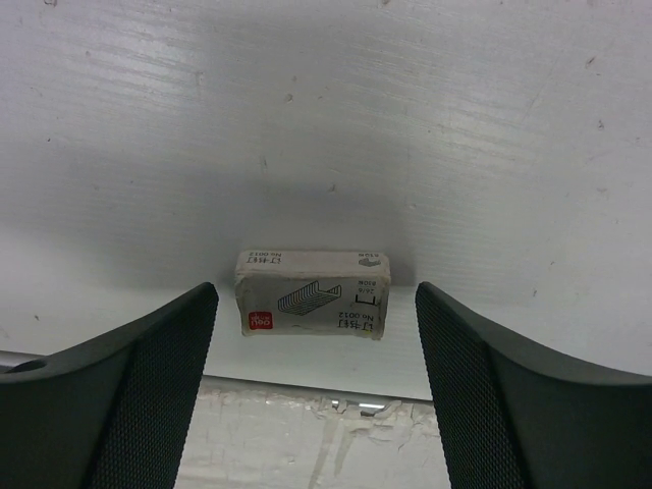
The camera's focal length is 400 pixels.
| depth of the spot at column 383, row 188 | 13.3 cm |
| depth of the spot at column 111, row 151 | 12.5 cm |
| depth of the spot at column 397, row 268 | 15.1 cm |
| depth of the spot at column 252, row 227 | 14.1 cm |
| depth of the spot at column 274, row 324 | 14.5 cm |
| depth of the spot at column 566, row 25 | 10.6 cm |
| distance camera to the spot at column 101, row 224 | 13.9 cm |
